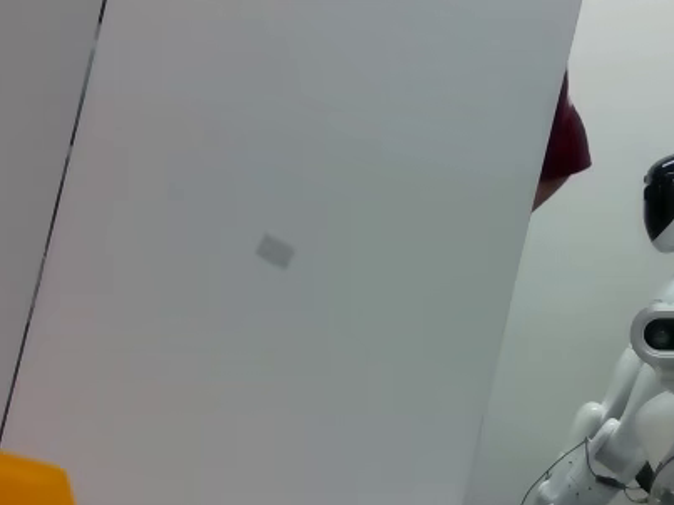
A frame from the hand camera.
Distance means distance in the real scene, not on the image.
* **line length point (283, 159) to point (4, 236):** 0.23 m
* **distant one of point (596, 94), point (484, 139):** point (596, 94)
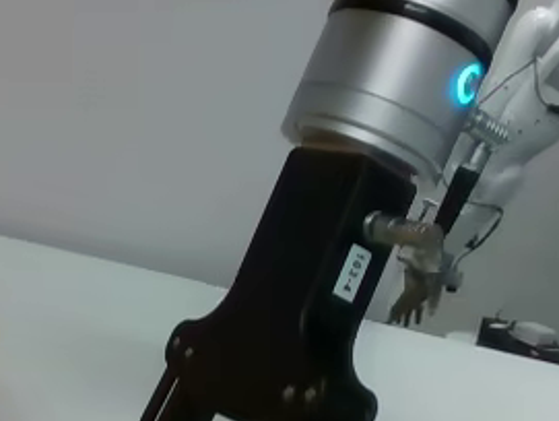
* **line length point (415, 358) to point (279, 250):** 0.34 m
* **distant one of point (504, 221), point (279, 250):** point (504, 221)
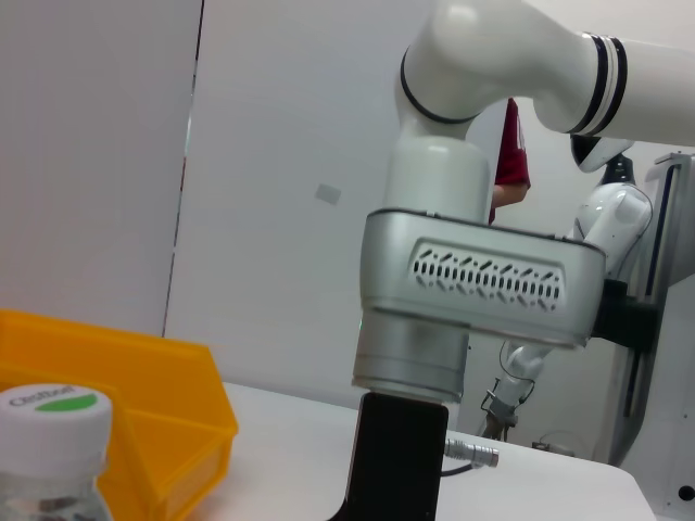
* **line length the yellow bin at (152, 407) to point (566, 423):** 2.01 m
* **distant one of point (566, 423), the bottle cap at (53, 419):** point (566, 423)
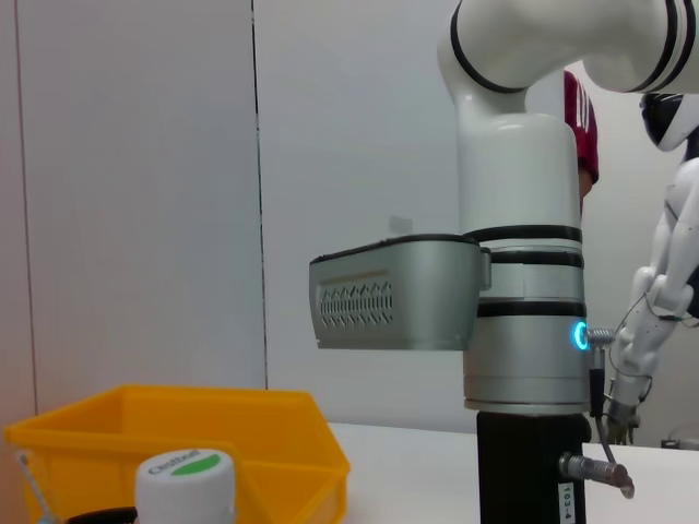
* **line length point (658, 219) to point (629, 109):** 0.40 m
* **distant one of point (434, 369), point (629, 109):** point (629, 109)
